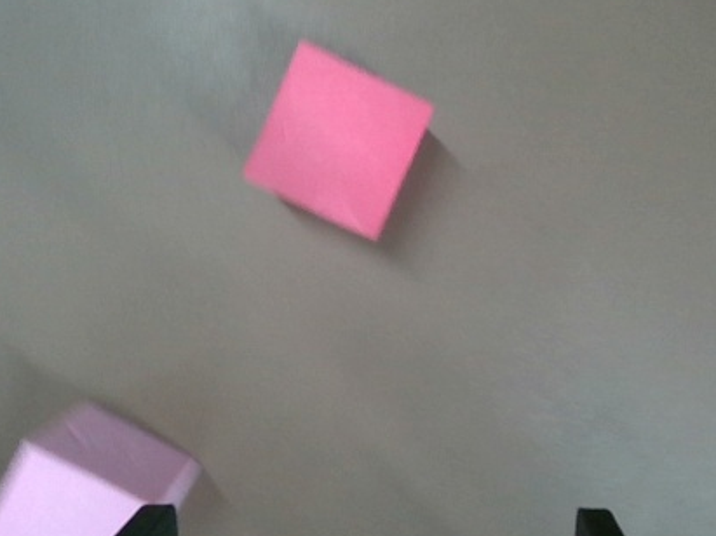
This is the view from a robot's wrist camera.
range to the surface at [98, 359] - 34.5 cm
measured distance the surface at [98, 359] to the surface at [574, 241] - 24.5 cm
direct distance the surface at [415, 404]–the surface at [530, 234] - 10.5 cm
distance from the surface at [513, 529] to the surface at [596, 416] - 7.6 cm
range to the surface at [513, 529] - 35.0 cm
